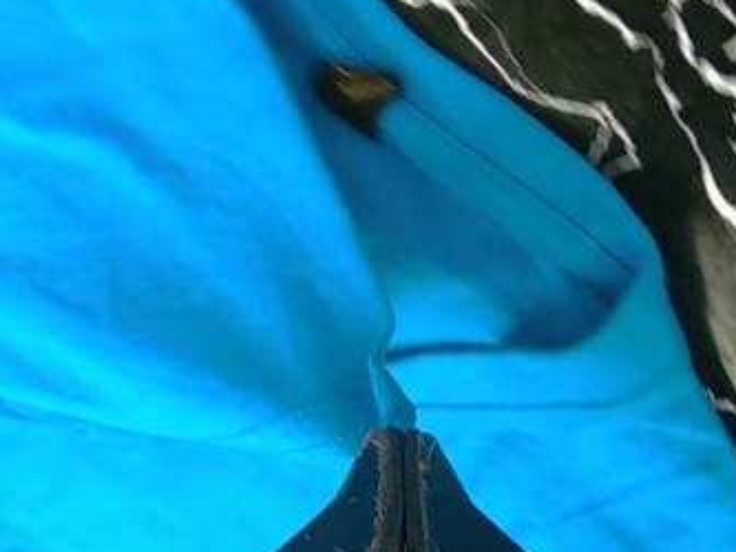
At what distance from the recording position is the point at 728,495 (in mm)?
184

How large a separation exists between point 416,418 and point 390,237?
47mm

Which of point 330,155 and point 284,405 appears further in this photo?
point 284,405

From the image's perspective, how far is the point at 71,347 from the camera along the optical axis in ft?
0.813

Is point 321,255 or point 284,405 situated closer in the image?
point 321,255

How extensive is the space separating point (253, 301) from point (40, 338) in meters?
0.074

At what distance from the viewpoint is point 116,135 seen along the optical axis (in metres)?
0.217

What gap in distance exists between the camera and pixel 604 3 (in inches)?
6.36

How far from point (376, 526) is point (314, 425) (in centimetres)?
12.8

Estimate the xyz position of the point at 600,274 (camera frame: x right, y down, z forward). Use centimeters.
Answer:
(4.9, 0.0, 18.0)

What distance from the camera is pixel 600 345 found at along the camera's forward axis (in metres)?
0.178

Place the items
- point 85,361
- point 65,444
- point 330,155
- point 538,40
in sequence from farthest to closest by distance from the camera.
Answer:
point 65,444
point 85,361
point 330,155
point 538,40

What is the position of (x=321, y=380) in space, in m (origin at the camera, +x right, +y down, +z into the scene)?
(-0.012, 0.027, 0.220)

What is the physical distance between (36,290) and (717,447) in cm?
18.3

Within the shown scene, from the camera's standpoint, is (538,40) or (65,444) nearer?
(538,40)

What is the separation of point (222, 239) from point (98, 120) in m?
0.042

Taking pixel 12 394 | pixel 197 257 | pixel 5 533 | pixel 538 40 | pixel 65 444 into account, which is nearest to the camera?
pixel 538 40

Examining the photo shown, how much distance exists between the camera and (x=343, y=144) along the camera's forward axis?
0.645 feet

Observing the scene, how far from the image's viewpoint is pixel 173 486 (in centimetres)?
27.8

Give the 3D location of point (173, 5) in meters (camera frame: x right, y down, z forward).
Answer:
(-0.042, -0.059, 0.195)

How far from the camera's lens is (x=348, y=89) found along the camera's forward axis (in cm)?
18.7

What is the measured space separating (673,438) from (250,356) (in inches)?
4.19

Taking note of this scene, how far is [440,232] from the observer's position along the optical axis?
0.195 m
